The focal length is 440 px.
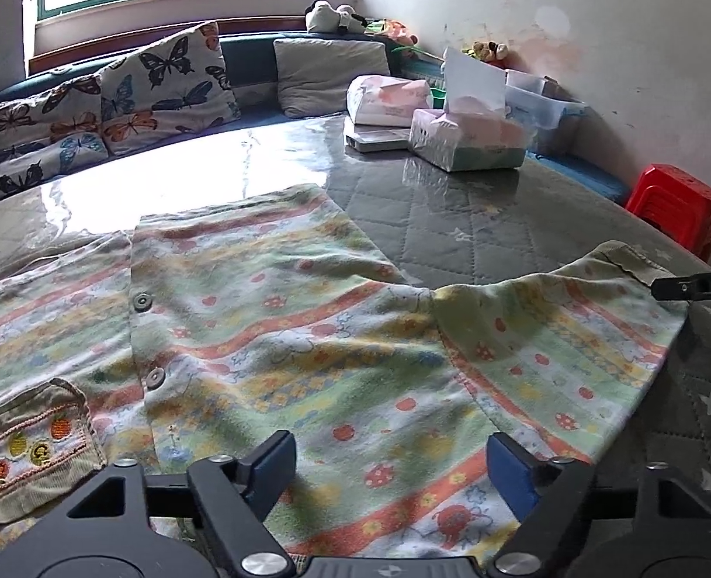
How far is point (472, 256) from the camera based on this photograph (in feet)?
1.077

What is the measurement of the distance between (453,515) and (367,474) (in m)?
0.040

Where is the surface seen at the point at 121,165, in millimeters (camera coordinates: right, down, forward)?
(-287, -156, 462)

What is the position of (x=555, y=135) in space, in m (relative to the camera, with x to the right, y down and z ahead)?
(0.801, -0.651, 1.568)

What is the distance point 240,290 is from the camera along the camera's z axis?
27.1 cm

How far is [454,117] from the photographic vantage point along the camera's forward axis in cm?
45.5

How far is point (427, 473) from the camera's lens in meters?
0.174

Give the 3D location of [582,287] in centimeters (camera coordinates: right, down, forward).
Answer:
(17.1, -0.4, 29.8)

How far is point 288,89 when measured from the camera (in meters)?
1.883

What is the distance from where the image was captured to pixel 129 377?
21.2 cm

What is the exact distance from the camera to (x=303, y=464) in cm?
17.0

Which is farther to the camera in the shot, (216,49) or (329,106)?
(329,106)

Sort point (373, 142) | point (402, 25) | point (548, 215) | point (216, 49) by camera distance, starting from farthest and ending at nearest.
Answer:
point (402, 25)
point (216, 49)
point (373, 142)
point (548, 215)

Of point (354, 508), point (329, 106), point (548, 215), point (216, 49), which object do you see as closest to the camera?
point (354, 508)

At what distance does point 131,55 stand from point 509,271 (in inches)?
71.25

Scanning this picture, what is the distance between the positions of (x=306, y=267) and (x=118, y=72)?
1.720 m

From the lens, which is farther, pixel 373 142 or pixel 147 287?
pixel 373 142

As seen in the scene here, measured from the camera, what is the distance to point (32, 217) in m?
0.359

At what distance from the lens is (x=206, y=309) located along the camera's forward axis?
0.260 m

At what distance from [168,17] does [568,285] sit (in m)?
2.650

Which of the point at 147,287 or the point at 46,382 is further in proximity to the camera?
the point at 147,287

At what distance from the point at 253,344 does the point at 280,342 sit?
0.016 meters

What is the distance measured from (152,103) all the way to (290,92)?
64.3 centimetres
